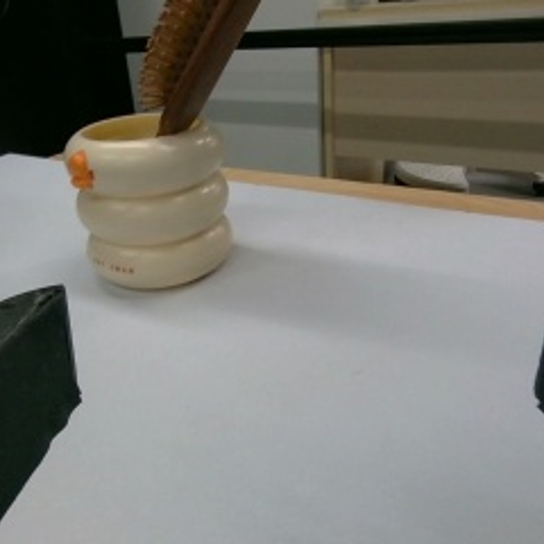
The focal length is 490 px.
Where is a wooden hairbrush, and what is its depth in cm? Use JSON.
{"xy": [202, 26], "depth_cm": 26.0}
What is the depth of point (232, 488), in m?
0.192
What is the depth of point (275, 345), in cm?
27.0
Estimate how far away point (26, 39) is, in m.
1.467
